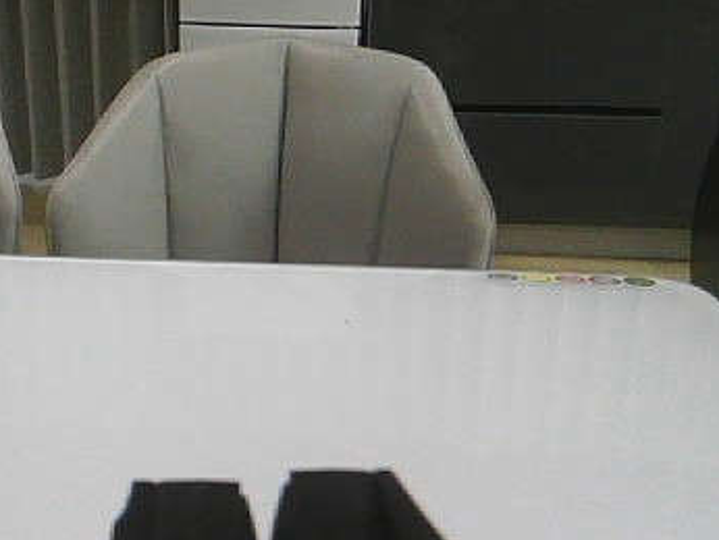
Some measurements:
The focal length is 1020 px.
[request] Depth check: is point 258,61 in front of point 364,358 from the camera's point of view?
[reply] no
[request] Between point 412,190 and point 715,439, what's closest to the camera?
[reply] point 715,439
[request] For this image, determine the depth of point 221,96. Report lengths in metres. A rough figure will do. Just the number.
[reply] 1.16
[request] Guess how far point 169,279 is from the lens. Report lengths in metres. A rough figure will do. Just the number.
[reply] 0.84
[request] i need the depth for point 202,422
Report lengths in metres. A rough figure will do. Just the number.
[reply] 0.59
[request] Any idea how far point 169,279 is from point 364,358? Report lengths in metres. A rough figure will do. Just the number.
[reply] 0.22
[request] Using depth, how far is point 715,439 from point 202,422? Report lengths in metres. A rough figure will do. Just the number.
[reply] 0.29
